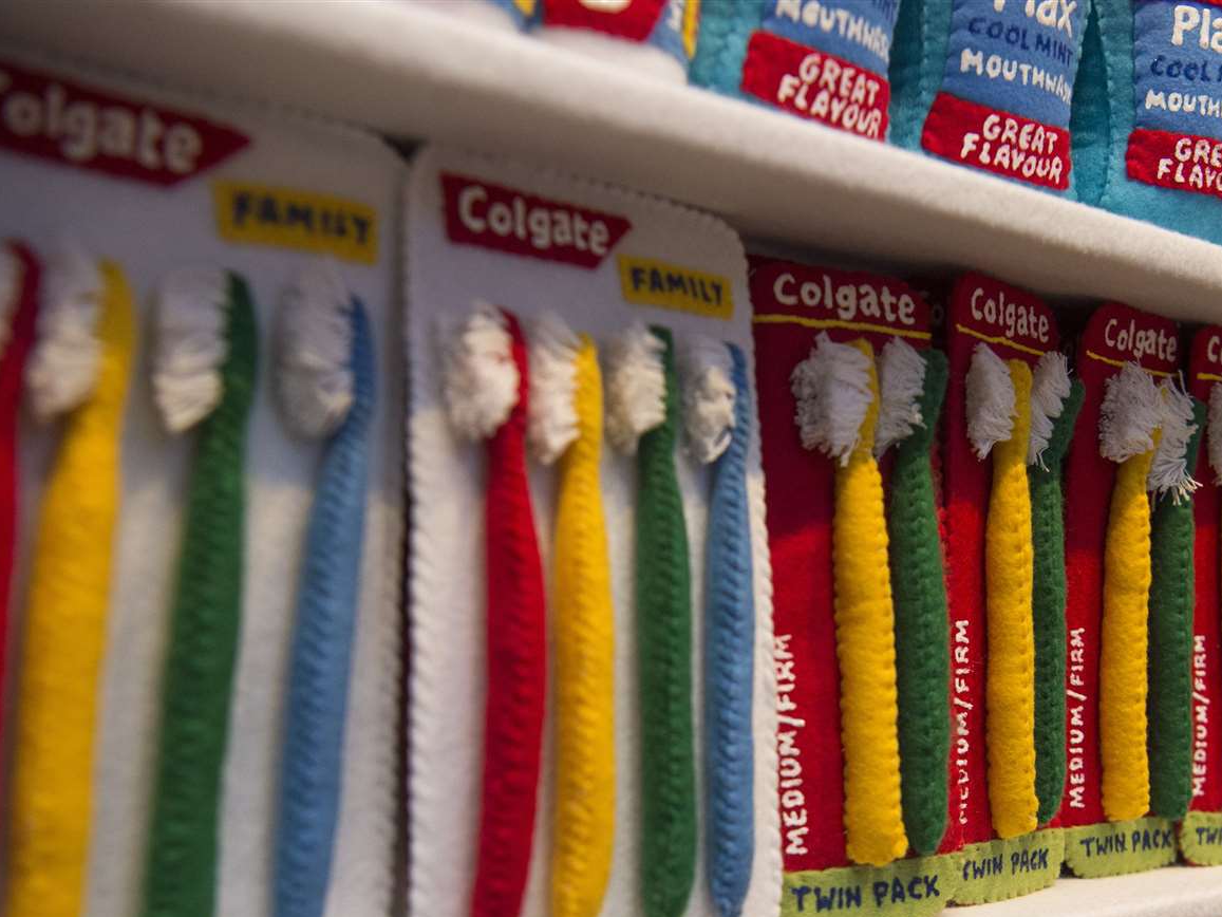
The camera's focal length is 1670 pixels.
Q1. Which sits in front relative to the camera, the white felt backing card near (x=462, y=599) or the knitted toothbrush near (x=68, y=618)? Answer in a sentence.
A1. Of the white felt backing card near (x=462, y=599) and the knitted toothbrush near (x=68, y=618), the lower depth value goes to the knitted toothbrush.

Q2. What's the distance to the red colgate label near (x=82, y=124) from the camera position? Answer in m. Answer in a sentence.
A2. The red colgate label near (x=82, y=124) sits 0.42 m from the camera.

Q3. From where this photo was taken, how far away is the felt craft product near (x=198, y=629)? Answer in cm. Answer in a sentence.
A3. From the viewpoint of this photo, the felt craft product near (x=198, y=629) is 43 cm away.

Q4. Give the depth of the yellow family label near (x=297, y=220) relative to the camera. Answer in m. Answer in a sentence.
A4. From the viewpoint of this photo, the yellow family label near (x=297, y=220) is 0.45 m away.

